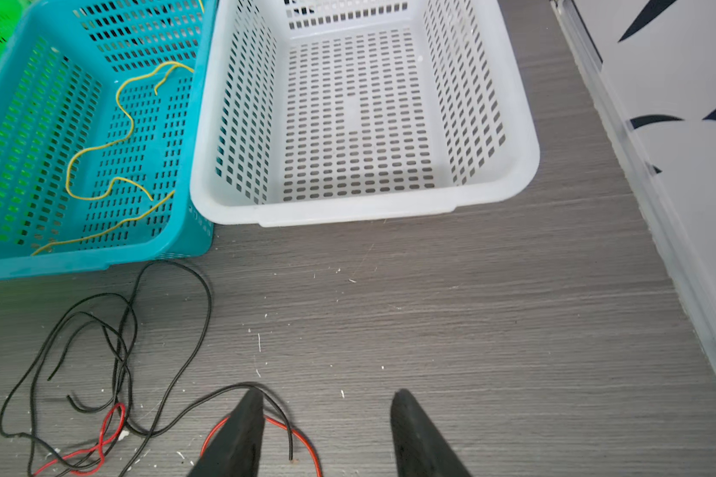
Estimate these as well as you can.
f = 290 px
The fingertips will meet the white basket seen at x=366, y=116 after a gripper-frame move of 3.8 cm right, 5.5 cm up and 31.4 cm forward.
